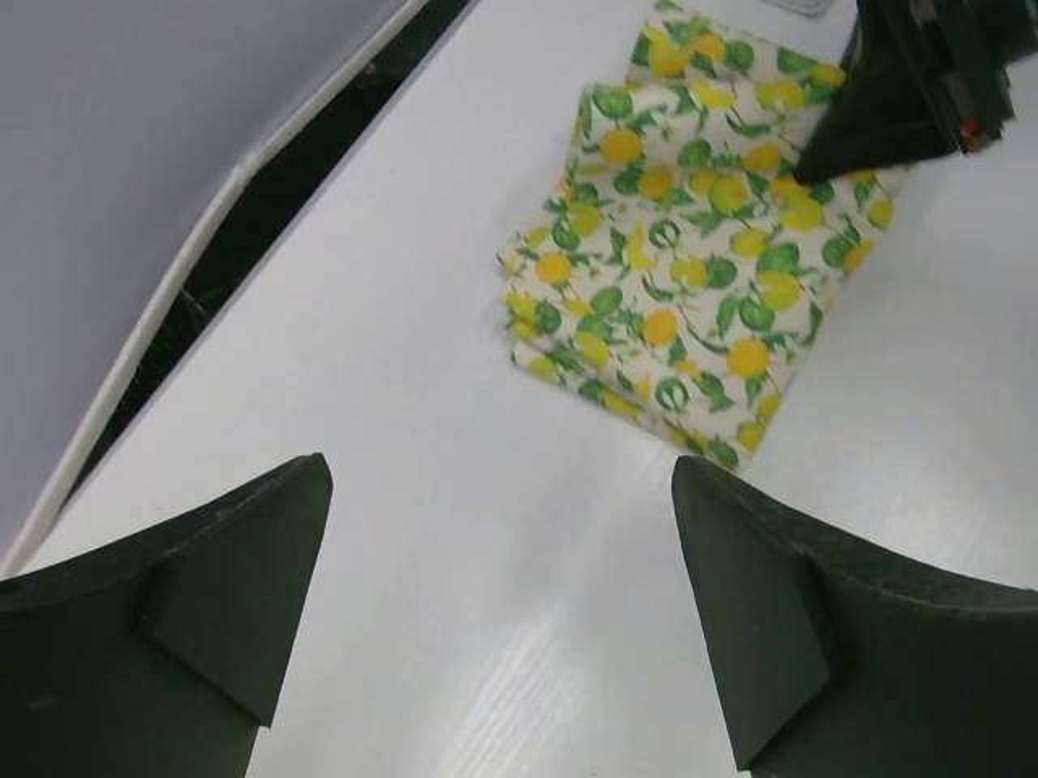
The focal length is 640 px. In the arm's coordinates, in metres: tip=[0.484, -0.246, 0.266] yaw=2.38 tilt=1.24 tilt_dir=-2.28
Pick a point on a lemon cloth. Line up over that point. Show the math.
Lemon cloth: pixel (678, 271)
Spot straight below the gripper: (580, 562)
Gap right in the picture ≈ 0.069 m
Gap up in the picture ≈ 0.168 m
Picture right, in the arm's axes = (cos(yaw), sin(yaw)) = (cos(2.38), sin(2.38)) = (-0.724, 0.690)
Picture up, in the arm's axes = (-sin(yaw), cos(yaw)) = (-0.690, -0.724)
Move = gap right × picture right + gap up × picture up = 0.069 × (-0.724, 0.690) + 0.168 × (-0.690, -0.724) = (-0.166, -0.074) m
Goal = tip + move = (0.484, -0.246) + (-0.166, -0.074) = (0.318, -0.320) m
Length of the move = √((-0.166)² + (-0.074)²) = 0.182 m
Lined up before moving (within 0.02 m)? 0.182 ≥ 0.02, so no
